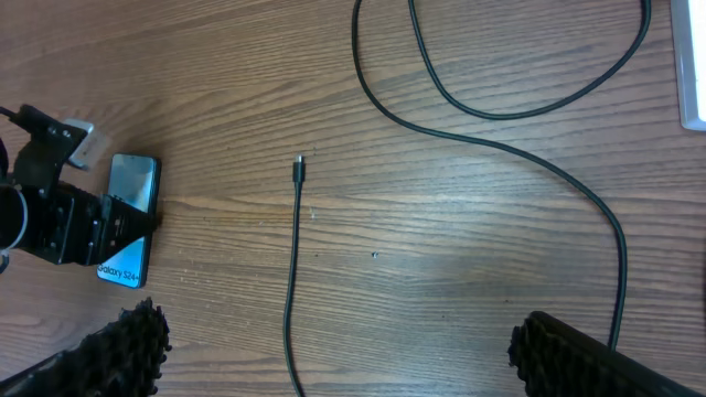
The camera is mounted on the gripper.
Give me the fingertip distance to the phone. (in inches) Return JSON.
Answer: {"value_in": 16.5}
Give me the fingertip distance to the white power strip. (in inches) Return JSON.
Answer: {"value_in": 12.6}
